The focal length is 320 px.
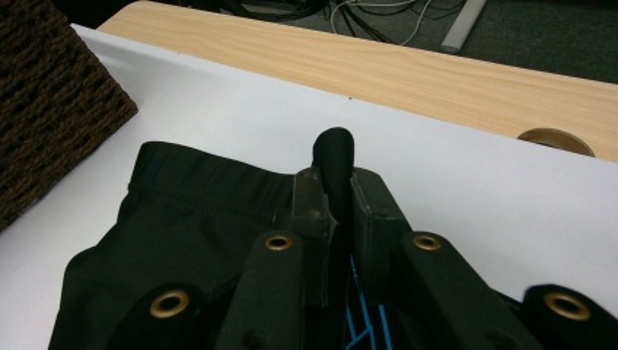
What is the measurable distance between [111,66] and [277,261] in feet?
1.215

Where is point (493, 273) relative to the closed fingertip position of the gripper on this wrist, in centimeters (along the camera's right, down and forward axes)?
(8.9, 4.6, 5.5)

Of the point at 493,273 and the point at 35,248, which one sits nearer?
the point at 493,273

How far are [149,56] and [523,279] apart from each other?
0.380 metres

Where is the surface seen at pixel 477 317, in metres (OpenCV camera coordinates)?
(0.027, 0.023, 0.051)

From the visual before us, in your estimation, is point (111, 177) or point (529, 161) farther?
point (111, 177)

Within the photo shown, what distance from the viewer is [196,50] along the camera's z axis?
36.6 cm

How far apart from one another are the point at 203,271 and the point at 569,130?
0.272 m

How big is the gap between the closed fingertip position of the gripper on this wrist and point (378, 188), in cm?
2.3

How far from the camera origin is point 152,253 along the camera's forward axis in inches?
8.14

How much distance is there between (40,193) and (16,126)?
2.24 inches

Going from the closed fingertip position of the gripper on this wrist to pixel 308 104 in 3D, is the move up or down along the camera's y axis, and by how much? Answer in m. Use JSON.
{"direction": "up", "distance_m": 0.064}

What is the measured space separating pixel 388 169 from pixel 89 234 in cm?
21.7

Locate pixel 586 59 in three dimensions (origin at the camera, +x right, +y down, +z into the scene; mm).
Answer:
(915, -379, 1036)

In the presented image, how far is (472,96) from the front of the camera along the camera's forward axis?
0.259 meters

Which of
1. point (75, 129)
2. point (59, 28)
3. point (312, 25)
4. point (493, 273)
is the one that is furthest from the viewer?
point (312, 25)

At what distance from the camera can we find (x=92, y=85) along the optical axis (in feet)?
0.827

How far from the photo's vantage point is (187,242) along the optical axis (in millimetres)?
206

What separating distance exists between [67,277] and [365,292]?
8.48 inches

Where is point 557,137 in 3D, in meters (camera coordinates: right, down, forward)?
(0.180, -0.026, 0.227)

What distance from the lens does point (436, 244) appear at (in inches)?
2.79

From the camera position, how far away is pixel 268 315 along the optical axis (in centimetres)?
5.1

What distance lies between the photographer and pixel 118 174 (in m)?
0.254

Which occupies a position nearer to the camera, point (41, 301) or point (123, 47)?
point (41, 301)

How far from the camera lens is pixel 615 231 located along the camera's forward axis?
16.7cm

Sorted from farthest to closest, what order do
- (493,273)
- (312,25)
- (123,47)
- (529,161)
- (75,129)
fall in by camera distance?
(312,25), (123,47), (75,129), (529,161), (493,273)

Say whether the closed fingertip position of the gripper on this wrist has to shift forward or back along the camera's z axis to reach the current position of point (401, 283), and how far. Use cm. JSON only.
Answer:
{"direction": "back", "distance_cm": 4.4}
